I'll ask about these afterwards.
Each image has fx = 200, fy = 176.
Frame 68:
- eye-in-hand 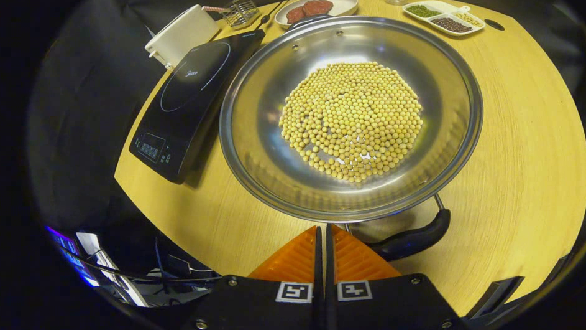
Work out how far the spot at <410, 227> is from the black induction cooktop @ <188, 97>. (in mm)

385 mm

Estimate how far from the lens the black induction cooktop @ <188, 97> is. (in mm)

296 mm

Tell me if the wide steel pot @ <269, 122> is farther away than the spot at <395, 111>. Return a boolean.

true

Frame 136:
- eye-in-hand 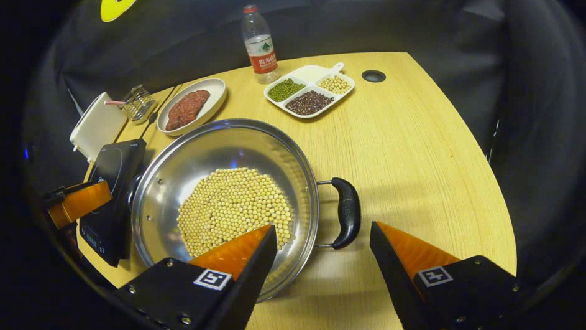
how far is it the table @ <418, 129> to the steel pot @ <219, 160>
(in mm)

326 mm

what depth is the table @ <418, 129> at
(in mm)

274 mm

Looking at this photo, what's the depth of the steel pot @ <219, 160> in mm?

298 mm

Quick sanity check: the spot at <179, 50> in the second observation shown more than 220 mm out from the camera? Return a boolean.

true

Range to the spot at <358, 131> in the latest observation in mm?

301 mm

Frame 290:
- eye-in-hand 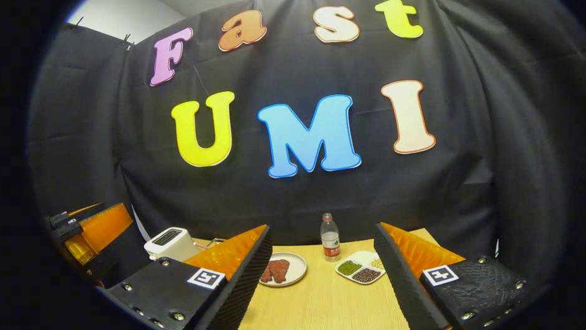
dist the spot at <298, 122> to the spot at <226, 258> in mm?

630 mm

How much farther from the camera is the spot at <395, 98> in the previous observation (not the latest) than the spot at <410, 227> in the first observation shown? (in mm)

154 mm

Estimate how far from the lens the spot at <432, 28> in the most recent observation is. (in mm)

481 mm

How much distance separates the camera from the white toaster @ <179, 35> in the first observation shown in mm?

376 mm

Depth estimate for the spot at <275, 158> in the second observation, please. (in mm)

257 mm

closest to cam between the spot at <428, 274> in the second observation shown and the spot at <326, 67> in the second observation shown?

the spot at <428, 274> in the second observation shown

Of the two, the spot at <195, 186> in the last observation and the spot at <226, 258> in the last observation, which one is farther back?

the spot at <195, 186> in the last observation

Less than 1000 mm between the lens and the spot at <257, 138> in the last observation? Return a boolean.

true

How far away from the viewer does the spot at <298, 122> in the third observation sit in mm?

684 mm

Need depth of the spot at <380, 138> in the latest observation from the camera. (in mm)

641 mm

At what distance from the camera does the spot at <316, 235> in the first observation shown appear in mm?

128 mm

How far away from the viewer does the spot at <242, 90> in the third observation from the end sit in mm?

216 mm

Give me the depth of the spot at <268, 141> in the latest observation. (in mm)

723 mm

